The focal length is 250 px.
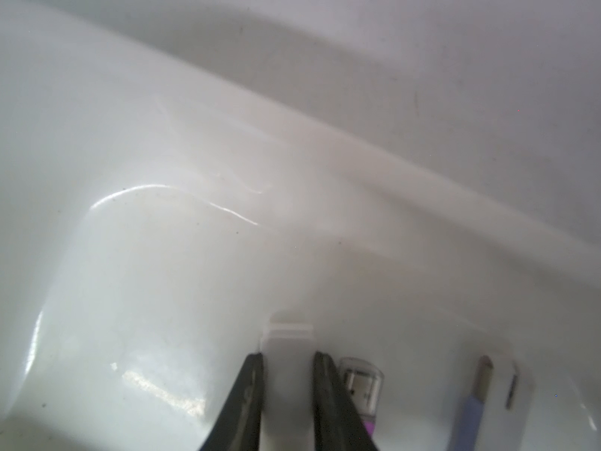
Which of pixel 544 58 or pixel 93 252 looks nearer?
pixel 93 252

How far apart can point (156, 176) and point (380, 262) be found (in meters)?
0.089

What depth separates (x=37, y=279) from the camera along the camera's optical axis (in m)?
0.086

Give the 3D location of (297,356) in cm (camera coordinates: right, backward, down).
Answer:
(-0.1, -8.8, 4.2)

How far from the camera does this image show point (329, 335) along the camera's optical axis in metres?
0.098

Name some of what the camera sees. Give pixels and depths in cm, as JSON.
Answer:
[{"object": "white flash drive", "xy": [289, 331], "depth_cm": 9.1}, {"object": "storage box", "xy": [116, 156], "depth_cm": 8.7}, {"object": "blue flash drive", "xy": [471, 414], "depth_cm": 10.2}, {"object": "purple flash drive", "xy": [360, 384], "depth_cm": 9.7}]

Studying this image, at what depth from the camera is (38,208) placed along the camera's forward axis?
3.34 inches

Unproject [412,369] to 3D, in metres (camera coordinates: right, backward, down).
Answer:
(0.042, -0.101, 0.051)

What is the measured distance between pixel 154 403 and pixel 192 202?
7.3 cm

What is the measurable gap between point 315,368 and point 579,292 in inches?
4.22

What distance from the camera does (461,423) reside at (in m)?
0.102

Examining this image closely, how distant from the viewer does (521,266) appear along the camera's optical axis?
10.5 cm

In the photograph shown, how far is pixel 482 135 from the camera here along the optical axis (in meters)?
0.107

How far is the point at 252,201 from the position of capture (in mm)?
94

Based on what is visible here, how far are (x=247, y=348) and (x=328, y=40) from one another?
0.382ft

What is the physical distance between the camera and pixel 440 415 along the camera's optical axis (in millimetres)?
102
